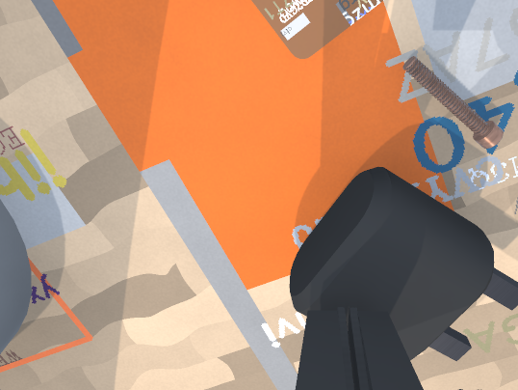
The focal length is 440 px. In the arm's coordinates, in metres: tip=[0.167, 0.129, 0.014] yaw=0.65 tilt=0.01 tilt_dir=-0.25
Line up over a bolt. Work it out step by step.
Bolt: pixel (454, 104)
Spot straight below the gripper: (343, 318)
Gap right in the image ≈ 0.025 m
Gap up in the image ≈ 0.046 m
Image right, in the arm's axes = (cos(yaw), sin(yaw)) = (cos(0.65), sin(0.65)) = (0.796, 0.605)
Image up, in the arm's axes = (-sin(yaw), cos(yaw)) = (-0.605, 0.796)
Move = gap right × image right + gap up × image up = 0.025 × (0.796, 0.605) + 0.046 × (-0.605, 0.796) = (-0.008, 0.052) m
New position = tip + move = (0.167, 0.129) + (-0.008, 0.052) = (0.159, 0.181) m
Length of the move = √((-0.008)² + 0.052²) = 0.053 m
Lined up before moving (within 0.02 m)? 0.053 ≥ 0.02, so no
